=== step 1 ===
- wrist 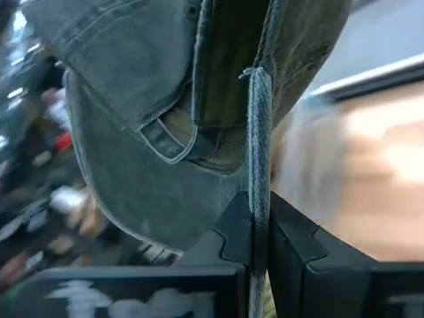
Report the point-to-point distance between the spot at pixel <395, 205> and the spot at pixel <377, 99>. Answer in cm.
Approximately 16.2 cm
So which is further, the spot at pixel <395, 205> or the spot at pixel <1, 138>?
The spot at pixel <1, 138>
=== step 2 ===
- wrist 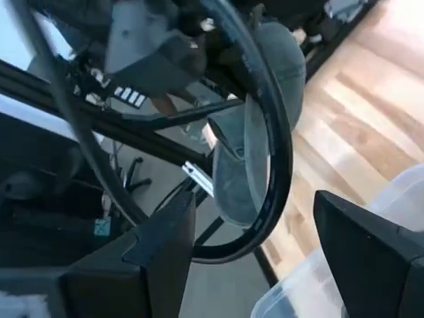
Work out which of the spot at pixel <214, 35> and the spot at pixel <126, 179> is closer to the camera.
The spot at pixel <214, 35>
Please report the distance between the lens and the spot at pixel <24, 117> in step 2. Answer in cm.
Approximately 296.5 cm
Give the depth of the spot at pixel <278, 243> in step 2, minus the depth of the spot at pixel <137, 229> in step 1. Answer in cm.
30.9 cm
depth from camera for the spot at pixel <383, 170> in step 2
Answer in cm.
Approximately 38.9 cm
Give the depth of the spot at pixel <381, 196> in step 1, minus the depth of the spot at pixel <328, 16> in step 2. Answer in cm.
-13.0 cm
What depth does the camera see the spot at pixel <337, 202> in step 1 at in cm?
Approximately 41.0 cm
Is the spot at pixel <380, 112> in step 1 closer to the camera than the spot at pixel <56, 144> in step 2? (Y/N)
Y
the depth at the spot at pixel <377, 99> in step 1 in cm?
Approximately 41.0 cm
